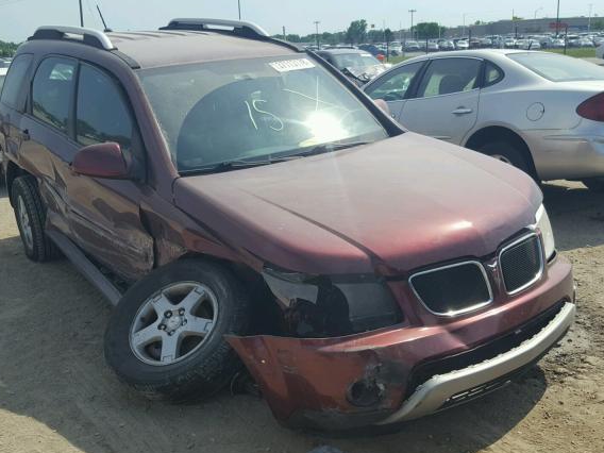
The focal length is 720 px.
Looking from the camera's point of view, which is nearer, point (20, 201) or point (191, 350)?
point (191, 350)

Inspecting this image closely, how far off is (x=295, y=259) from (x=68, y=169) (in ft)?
7.96

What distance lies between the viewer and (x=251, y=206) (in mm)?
3342

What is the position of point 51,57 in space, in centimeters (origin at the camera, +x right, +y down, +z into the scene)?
(-191, -128, 542)

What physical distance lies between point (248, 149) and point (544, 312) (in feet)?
5.90

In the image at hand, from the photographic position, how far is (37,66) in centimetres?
568

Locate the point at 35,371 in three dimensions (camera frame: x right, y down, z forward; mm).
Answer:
(-1525, 831, 4063)

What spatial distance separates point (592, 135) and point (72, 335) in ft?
15.3

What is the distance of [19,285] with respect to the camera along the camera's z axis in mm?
5611

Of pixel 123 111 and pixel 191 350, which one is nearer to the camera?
pixel 191 350

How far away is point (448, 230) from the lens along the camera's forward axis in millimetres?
3074

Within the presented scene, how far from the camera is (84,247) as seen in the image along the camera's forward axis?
16.0 feet

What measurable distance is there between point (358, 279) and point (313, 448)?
83cm

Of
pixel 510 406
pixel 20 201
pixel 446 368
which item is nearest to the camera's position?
pixel 446 368

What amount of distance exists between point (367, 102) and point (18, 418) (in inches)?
113

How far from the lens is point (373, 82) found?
8540mm

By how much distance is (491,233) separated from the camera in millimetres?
3164

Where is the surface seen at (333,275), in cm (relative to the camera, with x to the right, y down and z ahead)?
(13, 20, 292)

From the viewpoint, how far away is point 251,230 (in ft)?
10.4

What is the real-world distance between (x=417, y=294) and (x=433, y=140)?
1.88 metres

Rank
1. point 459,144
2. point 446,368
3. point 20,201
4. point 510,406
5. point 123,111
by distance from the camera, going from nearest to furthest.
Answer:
point 446,368 < point 510,406 < point 123,111 < point 20,201 < point 459,144

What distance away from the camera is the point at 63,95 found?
5041 millimetres
